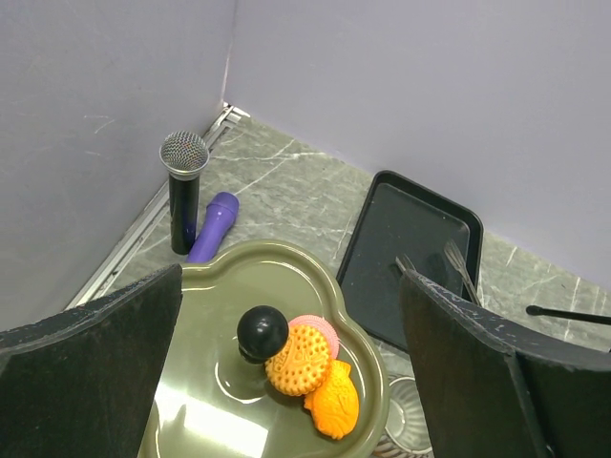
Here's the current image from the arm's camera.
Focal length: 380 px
Operator: Given the microphone @ (183, 153), is the orange fish pastry @ (331, 405) left or right of it in the image? Return JSON.
Robot: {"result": "right"}
Operator: In the image, should the microphone @ (183, 153) move up or down to reach the black knob @ (262, 326)? Return JSON.
Robot: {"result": "down"}
Operator: Imagine the robot picked up the orange fish pastry @ (331, 405) and placed it at the microphone @ (183, 153). Would it have moved the object closer to the camera or farther from the camera? Return JSON.
Robot: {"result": "farther"}
Operator: Taking the microphone @ (183, 153) as the starting point, is the pink biscuit @ (319, 323) up or down in the frame? Return JSON.
Robot: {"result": "down"}
Operator: If the robot picked up the microphone @ (183, 153) and carried it to the orange round biscuit @ (298, 369), would that object end up farther from the camera or closer to it than where it started? Return JSON.
Robot: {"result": "closer"}
Operator: Can you confirm whether the orange fish pastry @ (331, 405) is wider than 7.3 centimetres? Return JSON.
Robot: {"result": false}
Operator: If the robot picked up the microphone @ (183, 153), which horizontal direction would it need to carry it to reach the orange round biscuit @ (298, 369)? Return JSON.
Robot: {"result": "right"}
